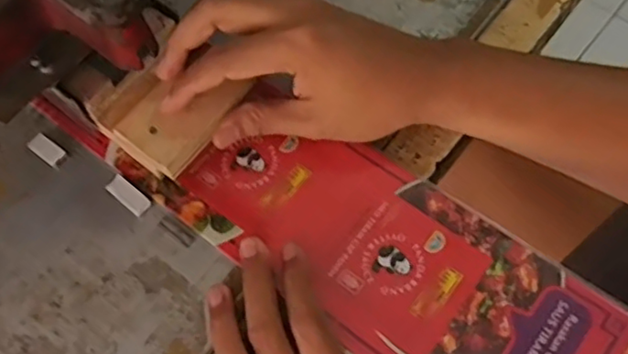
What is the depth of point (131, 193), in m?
0.386
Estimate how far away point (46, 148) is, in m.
0.400
